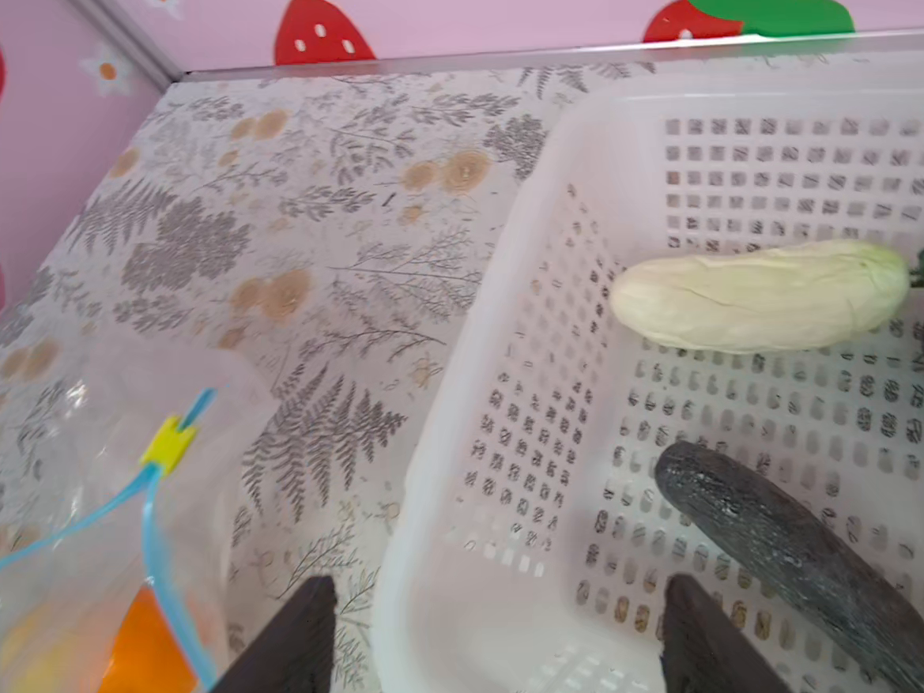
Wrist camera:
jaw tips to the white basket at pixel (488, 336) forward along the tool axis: 0.13 m
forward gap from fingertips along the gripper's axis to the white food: 0.16 m
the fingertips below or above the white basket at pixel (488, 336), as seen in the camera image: Below
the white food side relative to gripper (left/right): Right
